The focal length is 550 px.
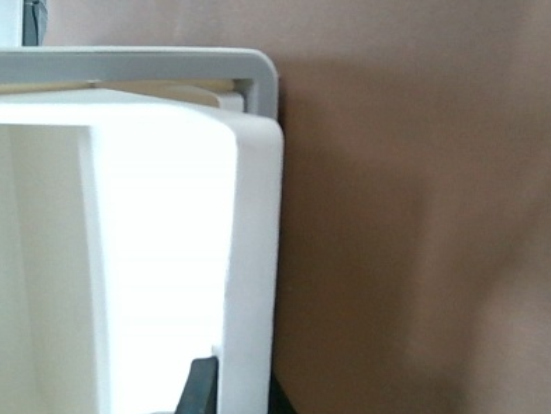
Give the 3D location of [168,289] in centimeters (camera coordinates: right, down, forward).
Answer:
(-4.4, 3.4, 22.3)

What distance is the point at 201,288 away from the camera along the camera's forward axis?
0.20 meters

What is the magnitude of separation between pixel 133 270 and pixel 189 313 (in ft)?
0.15

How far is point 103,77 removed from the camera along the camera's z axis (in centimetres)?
20.5

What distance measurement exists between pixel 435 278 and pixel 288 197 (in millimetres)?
91

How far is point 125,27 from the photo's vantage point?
416 millimetres

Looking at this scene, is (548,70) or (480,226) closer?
(548,70)

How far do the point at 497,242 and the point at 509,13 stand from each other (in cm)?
6.9

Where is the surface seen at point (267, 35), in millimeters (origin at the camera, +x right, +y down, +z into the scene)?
(-4, -83, 262)

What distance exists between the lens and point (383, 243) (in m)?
0.21

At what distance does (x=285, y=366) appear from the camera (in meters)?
0.28

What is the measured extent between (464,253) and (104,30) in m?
0.38

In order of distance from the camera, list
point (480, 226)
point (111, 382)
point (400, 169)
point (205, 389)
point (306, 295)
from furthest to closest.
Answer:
point (111, 382) > point (306, 295) > point (400, 169) > point (480, 226) > point (205, 389)

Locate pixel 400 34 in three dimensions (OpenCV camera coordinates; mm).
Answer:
(45, -62, 194)

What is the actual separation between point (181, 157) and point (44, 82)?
5.6 centimetres

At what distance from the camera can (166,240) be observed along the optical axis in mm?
215

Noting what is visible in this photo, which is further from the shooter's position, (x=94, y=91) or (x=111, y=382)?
(x=111, y=382)

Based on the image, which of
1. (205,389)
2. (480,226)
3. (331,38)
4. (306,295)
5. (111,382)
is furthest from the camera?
(111,382)

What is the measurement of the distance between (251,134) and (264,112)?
128 mm

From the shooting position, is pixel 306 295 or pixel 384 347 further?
pixel 306 295

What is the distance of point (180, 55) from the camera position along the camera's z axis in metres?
0.22

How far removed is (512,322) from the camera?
0.17 meters

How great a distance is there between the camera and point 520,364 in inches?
6.56
